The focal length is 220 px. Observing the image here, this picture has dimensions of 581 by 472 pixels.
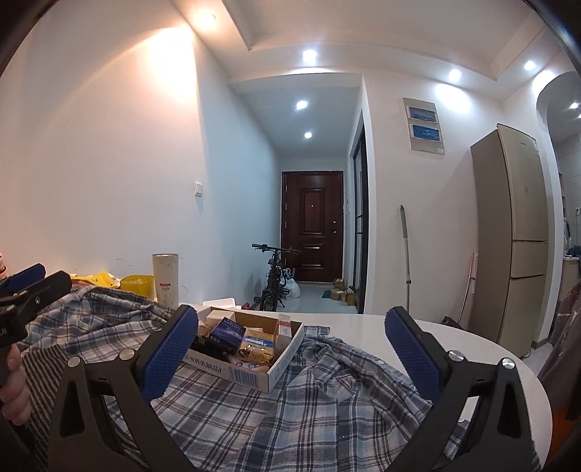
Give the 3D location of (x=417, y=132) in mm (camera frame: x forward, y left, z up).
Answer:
(1425, -1036, 891)

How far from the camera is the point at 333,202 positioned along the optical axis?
4226mm

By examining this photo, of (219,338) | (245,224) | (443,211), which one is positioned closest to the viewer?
(219,338)

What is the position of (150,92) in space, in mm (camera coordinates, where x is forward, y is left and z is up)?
(827, 750, 811)

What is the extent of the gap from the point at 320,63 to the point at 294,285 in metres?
2.770

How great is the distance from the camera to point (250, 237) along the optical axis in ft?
8.766

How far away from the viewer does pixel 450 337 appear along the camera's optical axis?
1.282 feet

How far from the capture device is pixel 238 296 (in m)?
2.304

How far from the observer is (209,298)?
5.498 feet

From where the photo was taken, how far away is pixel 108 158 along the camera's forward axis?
0.678 metres

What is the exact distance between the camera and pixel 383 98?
1.467 m

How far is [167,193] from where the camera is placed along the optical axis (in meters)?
1.153

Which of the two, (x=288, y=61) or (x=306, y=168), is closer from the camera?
(x=288, y=61)

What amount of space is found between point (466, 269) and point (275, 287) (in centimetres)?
207.6

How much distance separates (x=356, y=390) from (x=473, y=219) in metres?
1.848

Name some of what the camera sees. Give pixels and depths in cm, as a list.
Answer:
- white table [454,345]: 35.1 cm
- shallow cardboard box [254,374]: 27.2 cm
- plaid shirt [298,410]: 22.1 cm

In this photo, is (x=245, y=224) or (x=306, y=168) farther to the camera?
(x=306, y=168)

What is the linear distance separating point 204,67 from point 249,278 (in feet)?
7.500
